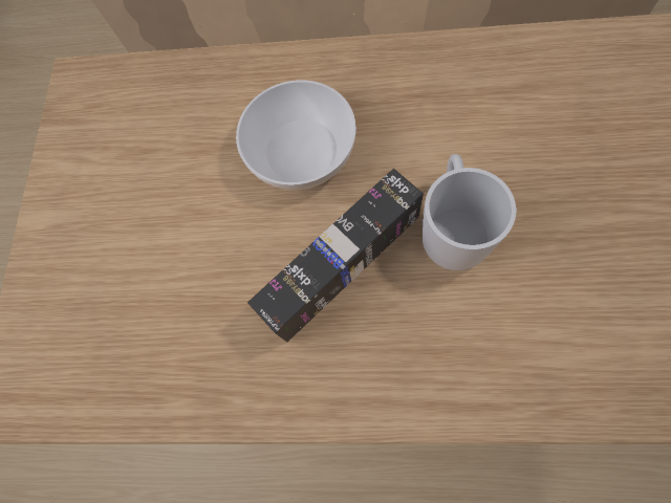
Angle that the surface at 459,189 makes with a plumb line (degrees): 3
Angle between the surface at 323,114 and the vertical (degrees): 43
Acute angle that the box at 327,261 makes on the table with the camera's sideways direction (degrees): 44
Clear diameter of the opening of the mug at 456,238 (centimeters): 8
